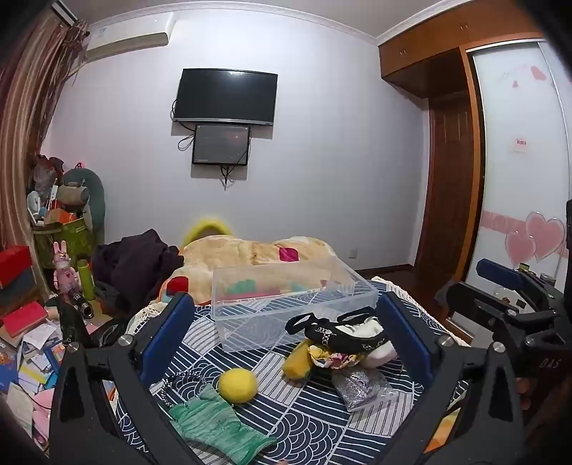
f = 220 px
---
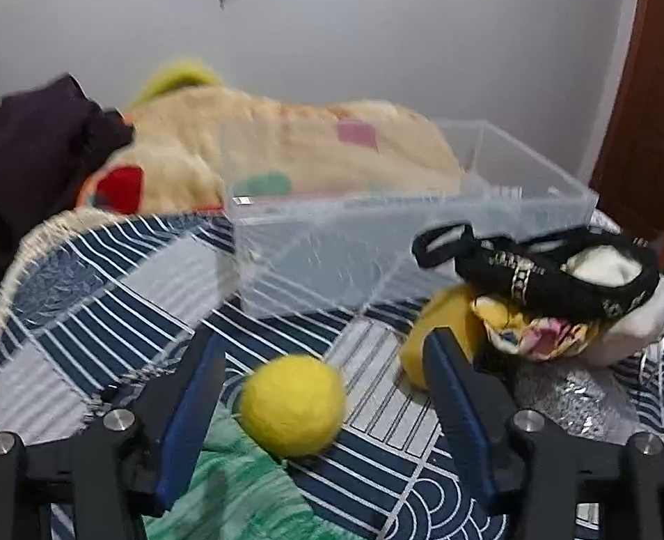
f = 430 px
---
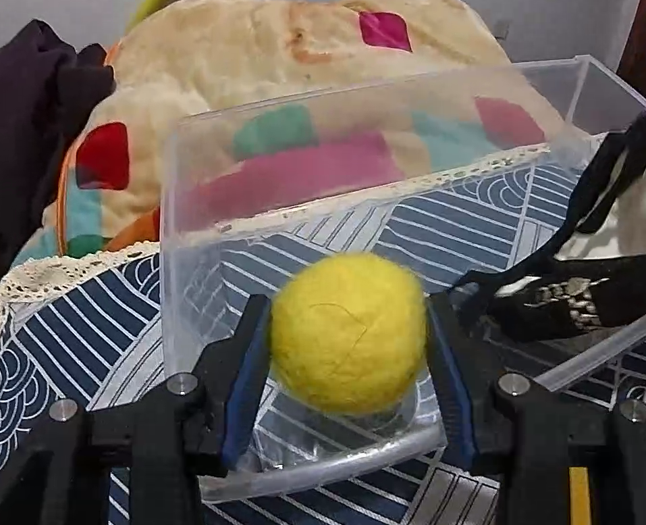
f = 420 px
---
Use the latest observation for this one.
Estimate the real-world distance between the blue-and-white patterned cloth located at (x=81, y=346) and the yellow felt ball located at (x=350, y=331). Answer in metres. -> roughly 0.17 metres
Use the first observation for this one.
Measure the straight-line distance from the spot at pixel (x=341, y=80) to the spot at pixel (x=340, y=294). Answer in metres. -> roughly 1.90 metres
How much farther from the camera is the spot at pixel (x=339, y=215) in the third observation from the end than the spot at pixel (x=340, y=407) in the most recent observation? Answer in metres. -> 1.76 metres
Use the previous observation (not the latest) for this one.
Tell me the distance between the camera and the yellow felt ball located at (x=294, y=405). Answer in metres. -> roughly 0.17 metres
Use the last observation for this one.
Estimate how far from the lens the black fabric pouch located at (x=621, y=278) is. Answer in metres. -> roughly 0.11 metres
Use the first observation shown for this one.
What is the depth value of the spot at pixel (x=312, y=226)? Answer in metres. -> roughly 1.82 metres
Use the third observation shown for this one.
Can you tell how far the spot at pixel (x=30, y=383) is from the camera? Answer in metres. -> roughly 0.18 metres
